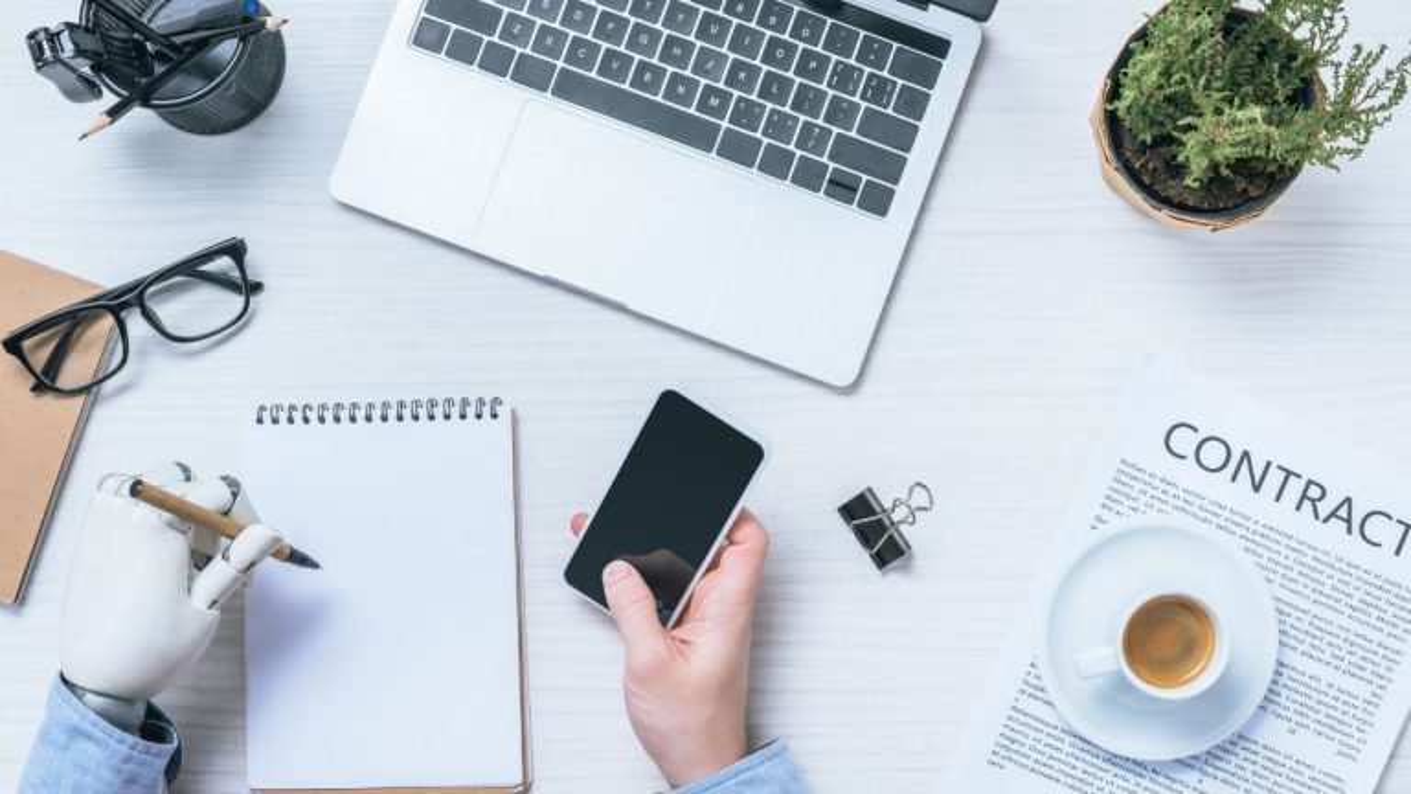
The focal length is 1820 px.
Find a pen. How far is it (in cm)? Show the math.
Location: (210, 521)
Edges: (131, 486), (322, 567)
Span in the image = √((322 - 131)² + (567 - 486)²) = 207 px
Actual span ≈ 10.7 cm
Distance = focal length · actual span / span in the image = 1820 · 10.7 / 207 = 94.1 cm
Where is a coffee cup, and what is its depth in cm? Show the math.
Location: (1163, 647)
Edges: (1073, 662), (1228, 636)
Span in the image = √((1228 - 1073)² + (662 - 636)²) = 157 px
Actual span ≈ 8.4 cm
Distance = focal length · actual span / span in the image = 1820 · 8.4 / 157 = 97.4 cm
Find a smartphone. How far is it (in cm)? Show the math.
Location: (669, 502)
Edges: (603, 607), (721, 418)
Span in the image = √((721 - 603)² + (607 - 418)²) = 223 px
Actual span ≈ 12.3 cm
Distance = focal length · actual span / span in the image = 1820 · 12.3 / 223 = 100.4 cm
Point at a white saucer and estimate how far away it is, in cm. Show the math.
Location: (1101, 612)
Edges: (1152, 759), (1160, 517)
Span in the image = √((1160 - 1152)² + (759 - 517)²) = 242 px
Actual span ≈ 13.2 cm
Distance = focal length · actual span / span in the image = 1820 · 13.2 / 242 = 99.3 cm
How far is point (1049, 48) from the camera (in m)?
1.025
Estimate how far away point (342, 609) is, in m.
1.022
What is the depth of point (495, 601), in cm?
101.8
